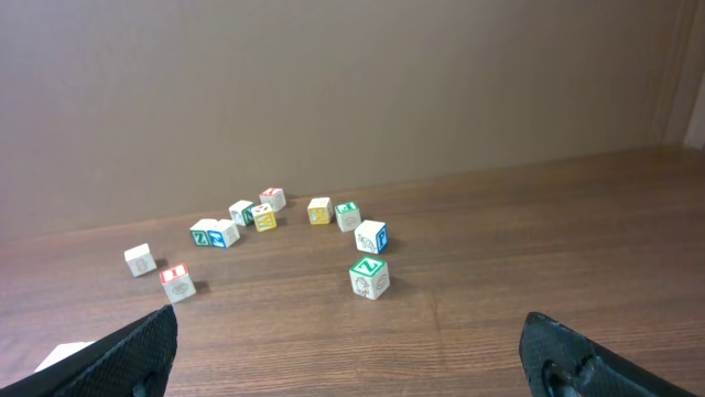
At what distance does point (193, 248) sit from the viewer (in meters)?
0.538

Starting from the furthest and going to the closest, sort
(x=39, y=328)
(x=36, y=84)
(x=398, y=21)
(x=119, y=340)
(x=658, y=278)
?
(x=36, y=84) > (x=398, y=21) > (x=39, y=328) > (x=658, y=278) > (x=119, y=340)

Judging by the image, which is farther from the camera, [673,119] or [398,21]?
[673,119]

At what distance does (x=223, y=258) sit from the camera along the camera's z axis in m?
0.499

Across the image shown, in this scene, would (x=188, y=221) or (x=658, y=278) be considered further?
(x=188, y=221)

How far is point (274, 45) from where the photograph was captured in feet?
1.769

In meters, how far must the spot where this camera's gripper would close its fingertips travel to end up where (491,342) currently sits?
0.258

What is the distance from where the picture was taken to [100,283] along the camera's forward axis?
0.490 metres

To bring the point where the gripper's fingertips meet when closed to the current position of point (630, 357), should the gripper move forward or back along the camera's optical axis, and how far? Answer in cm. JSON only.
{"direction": "forward", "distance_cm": 17.6}

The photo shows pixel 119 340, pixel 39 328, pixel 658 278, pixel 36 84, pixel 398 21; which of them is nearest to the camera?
pixel 119 340

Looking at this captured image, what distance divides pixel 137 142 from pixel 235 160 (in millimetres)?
168

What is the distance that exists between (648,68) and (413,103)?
0.362 metres

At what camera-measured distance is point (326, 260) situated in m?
0.453

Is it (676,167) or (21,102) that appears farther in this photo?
(21,102)

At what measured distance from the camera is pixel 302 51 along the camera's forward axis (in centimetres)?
54.2

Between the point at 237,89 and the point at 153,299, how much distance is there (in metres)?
0.330

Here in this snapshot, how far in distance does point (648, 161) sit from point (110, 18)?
84.9 centimetres

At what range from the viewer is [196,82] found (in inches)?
22.17

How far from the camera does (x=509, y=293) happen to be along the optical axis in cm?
35.1

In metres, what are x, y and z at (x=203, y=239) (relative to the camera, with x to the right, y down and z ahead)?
(-0.218, 0.063, 0.533)

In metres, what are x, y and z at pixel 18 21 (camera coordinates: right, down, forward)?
(-0.492, -0.261, 0.528)

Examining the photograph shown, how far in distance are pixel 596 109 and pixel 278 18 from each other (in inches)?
20.57

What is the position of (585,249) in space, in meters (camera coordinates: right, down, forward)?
(0.260, 0.058, 0.390)

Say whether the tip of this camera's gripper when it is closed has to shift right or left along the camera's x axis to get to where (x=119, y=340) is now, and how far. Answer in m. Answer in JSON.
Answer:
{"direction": "left", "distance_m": 0.047}

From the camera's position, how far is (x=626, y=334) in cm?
28.9

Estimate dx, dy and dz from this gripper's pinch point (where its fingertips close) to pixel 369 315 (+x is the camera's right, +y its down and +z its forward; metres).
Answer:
(0.021, 0.083, 0.260)

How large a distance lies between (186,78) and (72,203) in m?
0.340
